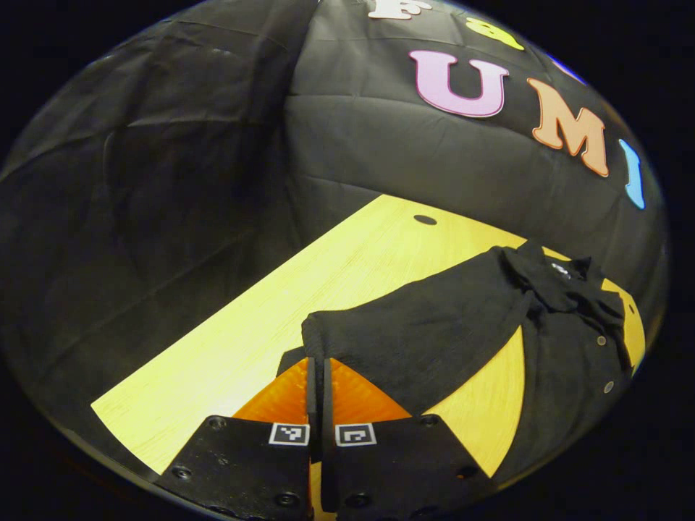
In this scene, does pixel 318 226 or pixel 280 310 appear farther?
pixel 318 226

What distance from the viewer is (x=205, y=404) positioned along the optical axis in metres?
0.100

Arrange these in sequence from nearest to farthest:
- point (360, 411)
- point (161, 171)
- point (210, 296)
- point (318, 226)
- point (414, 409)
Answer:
point (360, 411) → point (414, 409) → point (161, 171) → point (210, 296) → point (318, 226)

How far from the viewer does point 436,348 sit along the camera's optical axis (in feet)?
0.557

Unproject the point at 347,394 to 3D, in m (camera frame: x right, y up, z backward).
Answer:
(0.002, -0.073, -0.093)

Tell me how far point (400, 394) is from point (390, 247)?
236mm

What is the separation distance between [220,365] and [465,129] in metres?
0.768

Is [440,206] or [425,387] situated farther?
[440,206]

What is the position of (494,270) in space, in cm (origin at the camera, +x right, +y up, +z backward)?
(22.3, -1.6, -29.7)

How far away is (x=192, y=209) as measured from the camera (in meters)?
0.401

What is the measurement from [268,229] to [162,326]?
0.473 meters

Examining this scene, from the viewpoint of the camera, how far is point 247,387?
0.122 meters

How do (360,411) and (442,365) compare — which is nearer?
(360,411)

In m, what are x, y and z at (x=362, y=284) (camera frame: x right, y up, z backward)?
(0.016, -0.028, -0.241)

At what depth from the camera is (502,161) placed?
1.631ft

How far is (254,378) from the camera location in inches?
5.13

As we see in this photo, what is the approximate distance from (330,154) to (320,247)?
21.39 inches

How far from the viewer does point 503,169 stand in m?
0.508

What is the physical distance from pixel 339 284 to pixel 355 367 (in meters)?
0.109

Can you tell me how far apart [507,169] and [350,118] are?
1.683 ft

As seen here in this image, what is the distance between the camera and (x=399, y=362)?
0.154m

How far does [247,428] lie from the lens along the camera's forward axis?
0.176 feet

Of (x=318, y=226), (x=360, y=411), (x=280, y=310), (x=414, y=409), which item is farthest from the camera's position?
(x=318, y=226)
